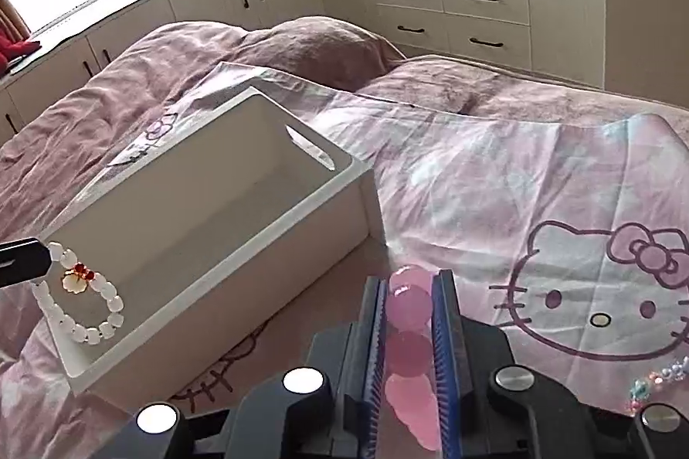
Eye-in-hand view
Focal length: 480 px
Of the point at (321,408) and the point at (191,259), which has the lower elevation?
The point at (191,259)

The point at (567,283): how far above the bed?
0.0 centimetres

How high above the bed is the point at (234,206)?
2.3 centimetres

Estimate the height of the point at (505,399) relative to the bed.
24.4 centimetres

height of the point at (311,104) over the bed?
2.0 centimetres

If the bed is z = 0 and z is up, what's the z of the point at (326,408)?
25.0 centimetres

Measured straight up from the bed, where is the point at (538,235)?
0.0 centimetres

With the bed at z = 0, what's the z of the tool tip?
21.0 centimetres

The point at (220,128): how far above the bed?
10.9 centimetres

